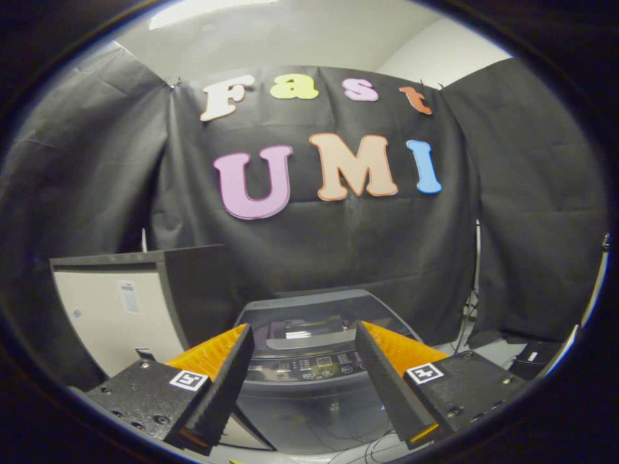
how about the spot at (x=356, y=196), is it farther than 100 cm from the camera
Answer in JSON.
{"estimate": false}
Is the spot at (x=149, y=259) further back in the scene than the spot at (x=365, y=106)? Answer in JSON.
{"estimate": false}
How far does the spot at (x=435, y=310) lie from the point of view of this shot? Give it in centimeters. Answer in JSON.
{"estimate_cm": 78.9}
Length of the straight line joining the spot at (x=211, y=158) and the spot at (x=215, y=181)? Give it in centimeters. Answer in JSON.
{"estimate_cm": 11.4}
What's the range from the camera to the spot at (x=215, y=181)? Give it in centimeters. Answer in JSON.
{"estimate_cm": 71.5}
Taking depth into account, what's the distance between the spot at (x=435, y=310) and the spot at (x=365, y=106)? Give it in centimeters. Answer in JSON.
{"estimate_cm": 112.8}
